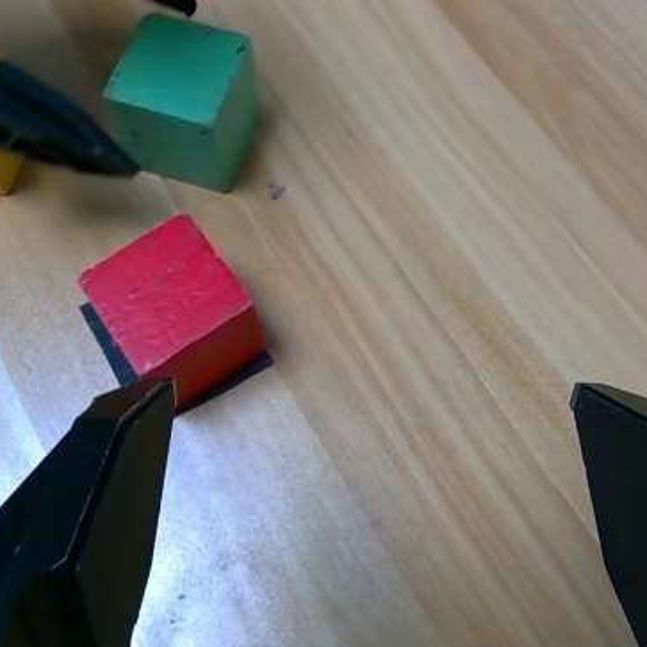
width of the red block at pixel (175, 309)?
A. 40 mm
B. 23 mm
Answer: A
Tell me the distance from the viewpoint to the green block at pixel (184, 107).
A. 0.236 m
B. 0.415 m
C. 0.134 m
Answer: A
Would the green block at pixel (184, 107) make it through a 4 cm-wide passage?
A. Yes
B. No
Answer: B
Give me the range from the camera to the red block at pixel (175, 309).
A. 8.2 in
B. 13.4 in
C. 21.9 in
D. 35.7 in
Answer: A
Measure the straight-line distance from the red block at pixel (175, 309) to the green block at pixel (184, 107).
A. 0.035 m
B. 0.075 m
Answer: B
